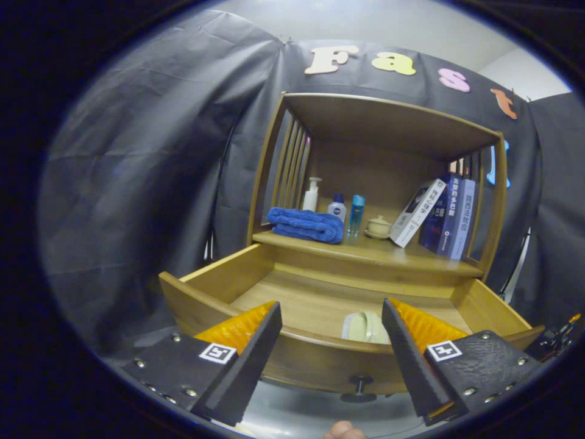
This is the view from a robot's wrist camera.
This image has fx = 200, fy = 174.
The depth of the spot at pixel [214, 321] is 19 cm.
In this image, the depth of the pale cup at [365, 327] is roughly 26 cm.
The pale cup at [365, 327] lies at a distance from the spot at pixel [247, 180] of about 74 cm.
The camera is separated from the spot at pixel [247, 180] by 81 cm.
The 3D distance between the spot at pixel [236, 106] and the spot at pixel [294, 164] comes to 52 cm.
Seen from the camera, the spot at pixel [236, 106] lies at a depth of 76 cm.
